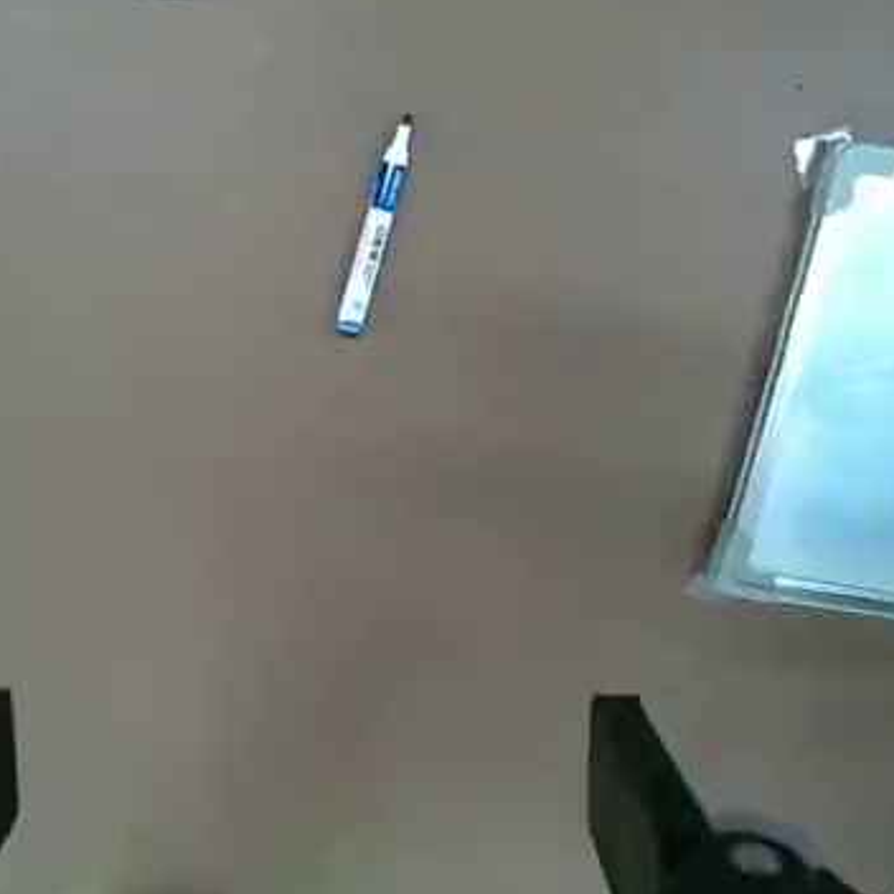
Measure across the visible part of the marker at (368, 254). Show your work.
Physical span ≈ 13.8 cm
Edges: (345, 337), (408, 114)
Span in pixels = √((408 − 345)² + (337 − 114)²) = 232 px
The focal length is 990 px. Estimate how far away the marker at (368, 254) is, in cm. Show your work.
Distance = focal length × physical span ÷ span in pixels = 990 × 13.8 ÷ 232 = 58.9 cm
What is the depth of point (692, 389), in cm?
63.1
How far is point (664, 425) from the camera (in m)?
0.635
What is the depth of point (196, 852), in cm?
68.6
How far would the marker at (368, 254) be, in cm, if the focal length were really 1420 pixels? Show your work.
Distance = focal length × physical span ÷ span in pixels = 1420 × 13.8 ÷ 232 = 84.5 cm
